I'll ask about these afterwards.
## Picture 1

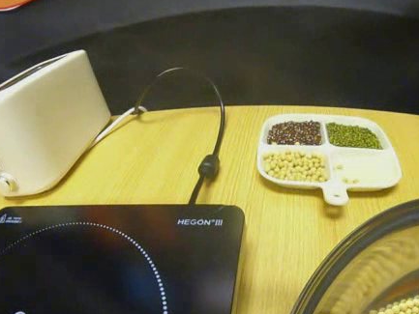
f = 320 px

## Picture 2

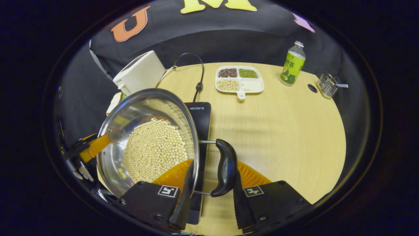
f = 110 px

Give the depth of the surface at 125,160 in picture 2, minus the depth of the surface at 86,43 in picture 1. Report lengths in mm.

-342 mm

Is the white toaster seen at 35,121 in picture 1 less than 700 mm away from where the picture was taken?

yes

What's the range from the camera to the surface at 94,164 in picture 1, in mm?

389 mm

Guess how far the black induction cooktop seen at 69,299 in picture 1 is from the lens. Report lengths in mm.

163 mm

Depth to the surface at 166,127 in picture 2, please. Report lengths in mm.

215 mm

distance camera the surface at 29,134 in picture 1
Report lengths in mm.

313 mm

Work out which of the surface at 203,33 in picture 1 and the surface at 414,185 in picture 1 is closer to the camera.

the surface at 414,185 in picture 1

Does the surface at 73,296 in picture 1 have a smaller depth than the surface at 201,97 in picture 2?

yes

